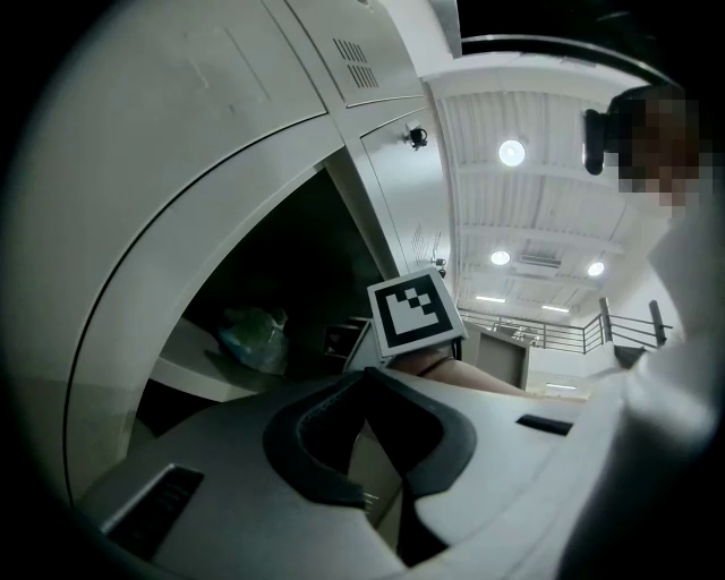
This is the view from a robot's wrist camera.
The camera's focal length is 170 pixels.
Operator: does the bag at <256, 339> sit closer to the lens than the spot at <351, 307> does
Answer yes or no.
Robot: yes
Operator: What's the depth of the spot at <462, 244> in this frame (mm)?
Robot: 4425 mm
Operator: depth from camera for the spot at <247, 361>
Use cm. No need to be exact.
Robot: 20 cm
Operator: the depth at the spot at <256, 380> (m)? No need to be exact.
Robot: 0.18 m
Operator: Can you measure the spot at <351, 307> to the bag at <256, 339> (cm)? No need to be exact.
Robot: 18 cm
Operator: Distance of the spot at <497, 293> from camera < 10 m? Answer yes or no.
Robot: yes
